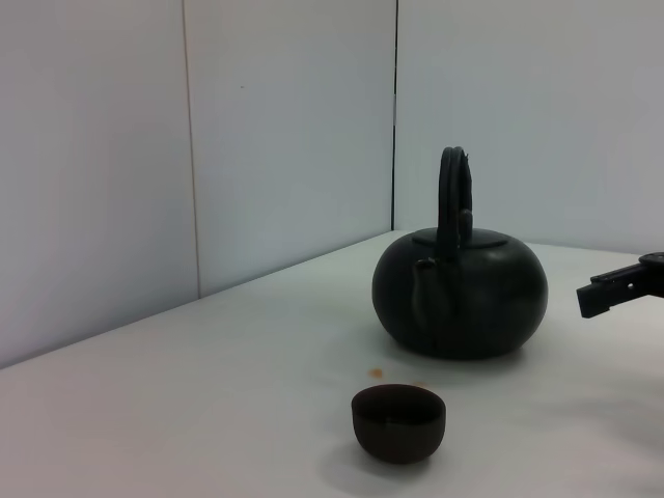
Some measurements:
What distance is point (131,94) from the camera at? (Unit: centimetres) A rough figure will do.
55

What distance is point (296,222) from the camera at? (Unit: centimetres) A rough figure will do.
78

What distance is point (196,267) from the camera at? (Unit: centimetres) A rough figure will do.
65

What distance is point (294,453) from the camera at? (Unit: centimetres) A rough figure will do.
36

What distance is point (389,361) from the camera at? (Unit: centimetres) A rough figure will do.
48

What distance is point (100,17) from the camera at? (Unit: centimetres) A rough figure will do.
51

